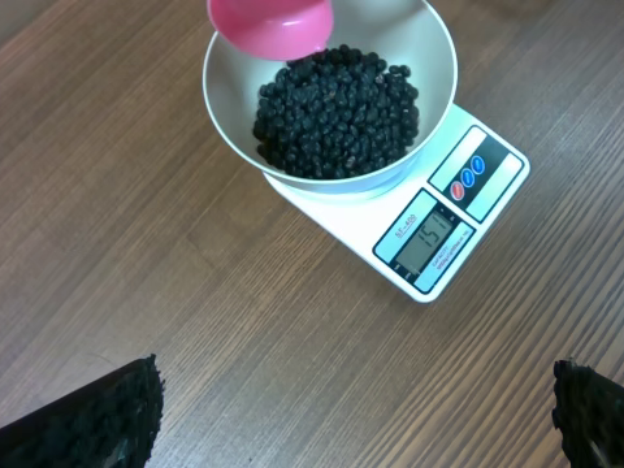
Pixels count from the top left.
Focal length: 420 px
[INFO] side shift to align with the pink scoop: 55mm to the left
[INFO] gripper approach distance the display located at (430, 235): 228mm
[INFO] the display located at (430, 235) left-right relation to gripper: right
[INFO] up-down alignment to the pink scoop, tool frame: 72mm up
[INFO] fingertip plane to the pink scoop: 227mm
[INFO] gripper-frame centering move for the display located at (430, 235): 50mm to the right, then 75mm down
